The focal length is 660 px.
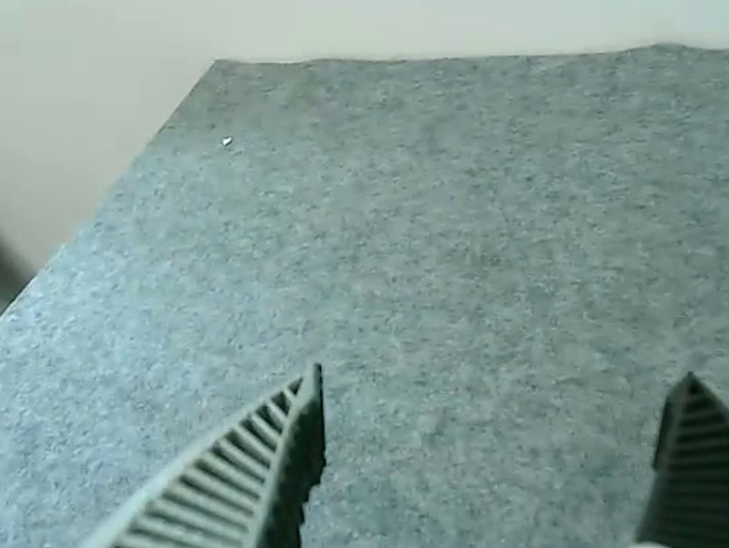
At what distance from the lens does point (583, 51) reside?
17.58 inches

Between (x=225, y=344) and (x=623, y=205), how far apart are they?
0.231m

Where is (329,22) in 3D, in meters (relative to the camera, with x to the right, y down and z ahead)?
(-0.027, -0.198, 0.520)

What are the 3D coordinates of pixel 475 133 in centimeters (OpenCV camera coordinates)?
(7.2, -9.1, 42.3)

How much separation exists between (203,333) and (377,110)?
8.00 inches

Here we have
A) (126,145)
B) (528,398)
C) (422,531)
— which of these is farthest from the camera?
(126,145)

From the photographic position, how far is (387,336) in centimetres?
34.3

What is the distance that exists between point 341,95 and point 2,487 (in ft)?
1.095

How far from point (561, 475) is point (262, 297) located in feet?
0.654

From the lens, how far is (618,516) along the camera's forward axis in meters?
0.250

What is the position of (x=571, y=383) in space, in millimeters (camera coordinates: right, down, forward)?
(93, 49, 292)

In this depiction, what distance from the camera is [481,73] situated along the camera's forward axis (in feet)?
1.515

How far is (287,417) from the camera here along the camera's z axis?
108 mm

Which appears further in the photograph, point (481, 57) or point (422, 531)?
point (481, 57)

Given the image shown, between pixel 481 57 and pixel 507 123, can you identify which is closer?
pixel 507 123

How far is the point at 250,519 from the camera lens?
0.088 metres

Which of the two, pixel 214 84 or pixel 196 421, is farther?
pixel 214 84

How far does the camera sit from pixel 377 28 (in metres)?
0.505

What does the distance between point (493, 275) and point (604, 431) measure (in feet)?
0.335

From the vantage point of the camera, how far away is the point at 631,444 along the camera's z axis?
0.872ft

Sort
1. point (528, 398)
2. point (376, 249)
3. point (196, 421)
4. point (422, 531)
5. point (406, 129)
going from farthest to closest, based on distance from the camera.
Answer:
1. point (406, 129)
2. point (376, 249)
3. point (196, 421)
4. point (528, 398)
5. point (422, 531)

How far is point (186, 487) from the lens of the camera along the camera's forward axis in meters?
0.093

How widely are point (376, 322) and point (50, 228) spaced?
889 mm
